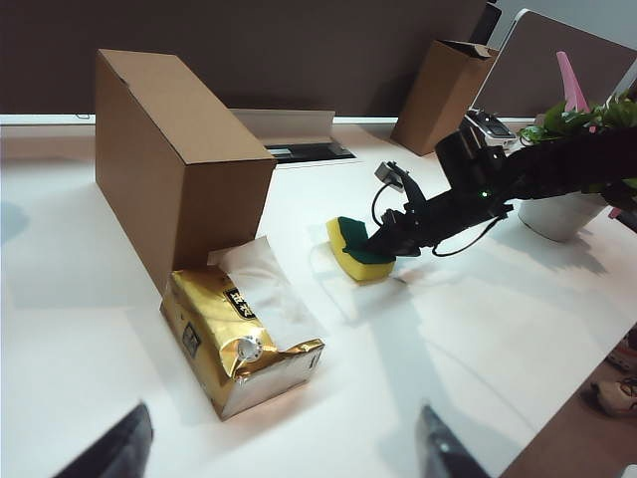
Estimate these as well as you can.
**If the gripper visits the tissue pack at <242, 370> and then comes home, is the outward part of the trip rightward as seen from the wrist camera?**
no

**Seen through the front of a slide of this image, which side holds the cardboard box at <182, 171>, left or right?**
left

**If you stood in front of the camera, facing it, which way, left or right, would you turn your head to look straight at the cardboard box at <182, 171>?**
right

